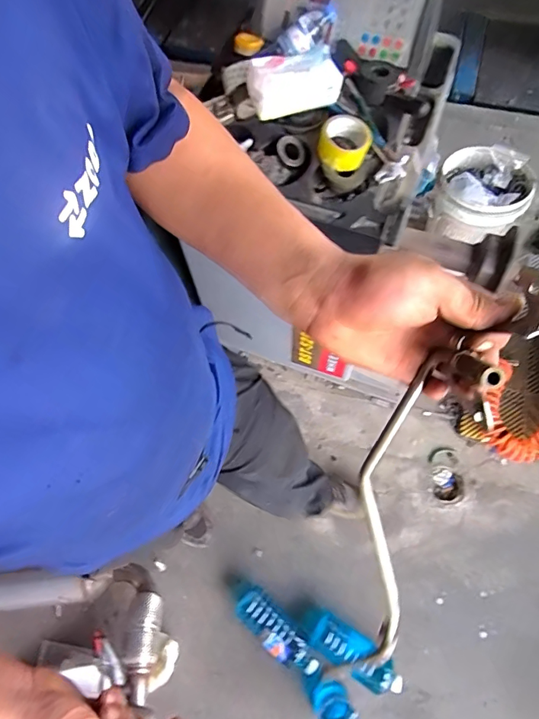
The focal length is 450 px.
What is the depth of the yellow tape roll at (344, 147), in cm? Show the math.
Endpoints: (344, 114), (344, 173)
Real size ~ 10.6 cm
Apparent size = 173 - 114 = 59 px
Depth = focal length * real size / apparent size = 450 * 10.6 / 59 = 80.8 cm
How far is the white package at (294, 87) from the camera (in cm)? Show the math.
Endpoints: (248, 95), (341, 73)
Real size ~ 16.5 cm
Apparent size = sqrt((341 - 248)**2 + (95 - 73)**2) = 96 px
Depth = focal length * real size / apparent size = 450 * 16.5 / 96 = 77.3 cm
